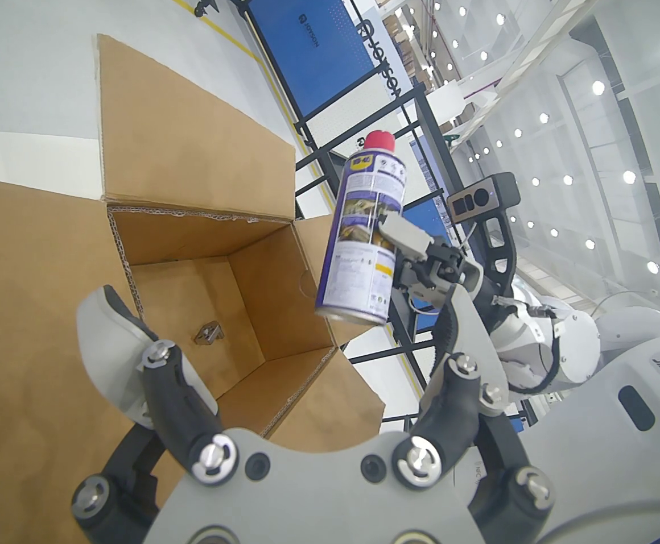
camera distance: the box @ <185, 142> less than the spot at <439, 96>? (Y/N) -> Y.
I need to know which of the spot at <248, 85> and the can @ <364, 225> is farther from the camera. -> The spot at <248, 85>.
What is the depth value of the spot at <63, 270>? -> 5.4 in.
Give the depth of the spot at <578, 289> relative to the camera. -> 190.1 in.
At what distance from the camera does the spot at <112, 272> appear? -> 6.6 in.
Depth reading at the spot at <29, 319>? -> 4.5 in.
